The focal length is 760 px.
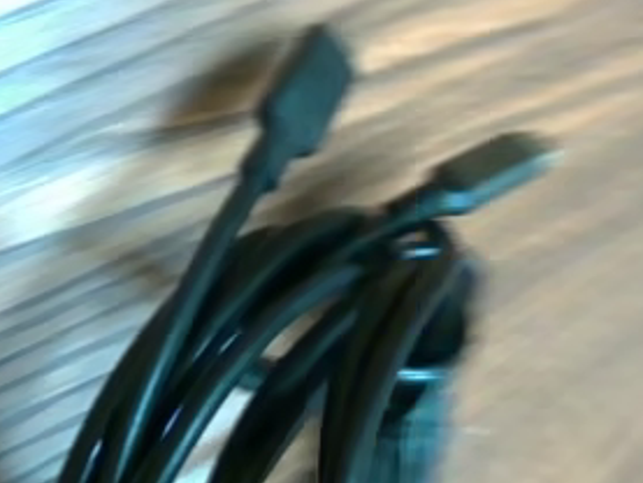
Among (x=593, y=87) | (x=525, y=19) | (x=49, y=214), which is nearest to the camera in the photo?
(x=49, y=214)

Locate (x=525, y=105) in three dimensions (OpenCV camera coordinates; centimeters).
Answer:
(5.3, -3.5, 19.8)

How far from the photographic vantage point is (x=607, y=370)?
24.7 centimetres

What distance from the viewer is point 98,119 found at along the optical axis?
0.453 ft

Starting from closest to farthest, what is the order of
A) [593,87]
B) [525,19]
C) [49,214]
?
[49,214]
[525,19]
[593,87]

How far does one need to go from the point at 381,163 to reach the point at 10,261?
0.272 feet

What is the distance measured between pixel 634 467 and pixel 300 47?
0.210 meters

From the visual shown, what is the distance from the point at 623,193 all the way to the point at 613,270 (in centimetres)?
2.4

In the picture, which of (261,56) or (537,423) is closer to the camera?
(261,56)

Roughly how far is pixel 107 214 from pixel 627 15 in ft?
0.510

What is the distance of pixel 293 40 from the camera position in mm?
156

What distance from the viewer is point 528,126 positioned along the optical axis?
0.658ft

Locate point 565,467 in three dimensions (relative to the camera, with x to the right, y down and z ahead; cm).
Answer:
(8.2, 7.6, 24.6)

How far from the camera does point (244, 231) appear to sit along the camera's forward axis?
0.516 ft

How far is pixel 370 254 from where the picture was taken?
142mm

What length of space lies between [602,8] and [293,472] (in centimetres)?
14.7

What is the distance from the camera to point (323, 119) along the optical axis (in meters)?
0.149

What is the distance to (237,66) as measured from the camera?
151mm

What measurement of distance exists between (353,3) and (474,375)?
4.13 inches

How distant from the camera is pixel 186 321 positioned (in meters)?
0.123

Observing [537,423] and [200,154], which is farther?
[537,423]

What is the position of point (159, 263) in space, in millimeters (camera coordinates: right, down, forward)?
(-32, 5, 150)

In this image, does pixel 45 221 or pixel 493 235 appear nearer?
pixel 45 221
